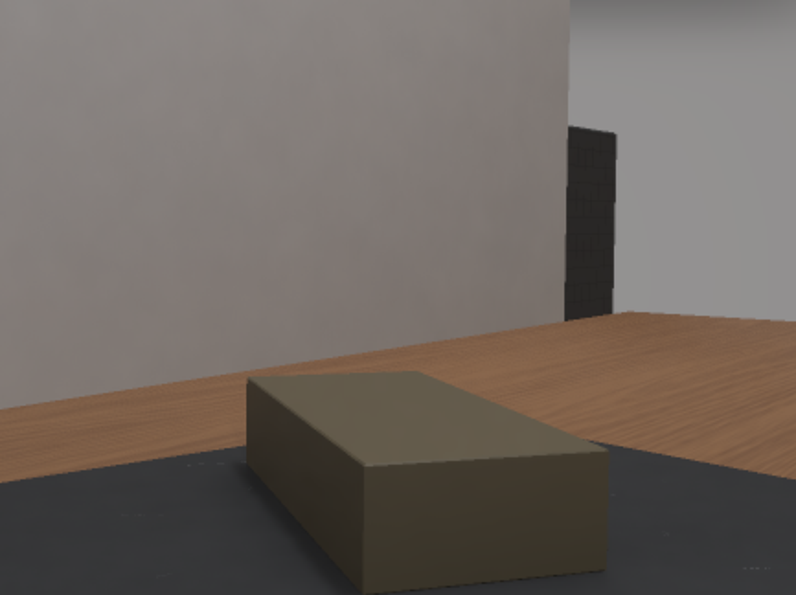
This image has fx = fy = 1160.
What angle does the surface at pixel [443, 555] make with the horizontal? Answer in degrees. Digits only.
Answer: 90
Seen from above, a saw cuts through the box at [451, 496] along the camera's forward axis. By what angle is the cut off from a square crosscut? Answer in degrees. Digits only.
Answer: 72
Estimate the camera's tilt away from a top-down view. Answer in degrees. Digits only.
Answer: 86
